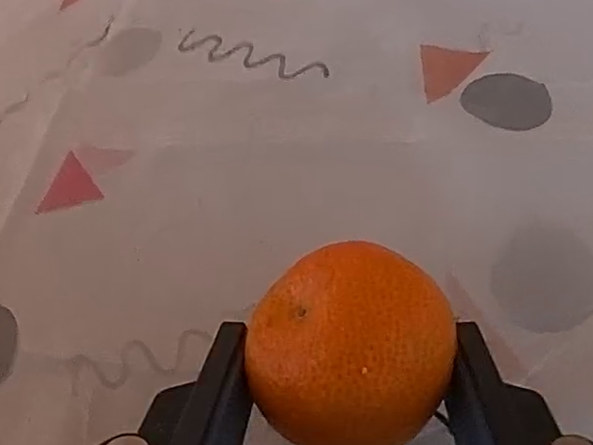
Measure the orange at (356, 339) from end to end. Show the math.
True size ~ 3.9 cm
Endpoints: (290, 440), (409, 262)
Apparent size = sqrt((409 - 290)**2 + (440 - 262)**2) = 214 px
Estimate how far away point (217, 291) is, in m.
0.158
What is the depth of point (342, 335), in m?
0.096
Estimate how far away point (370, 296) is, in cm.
10.0
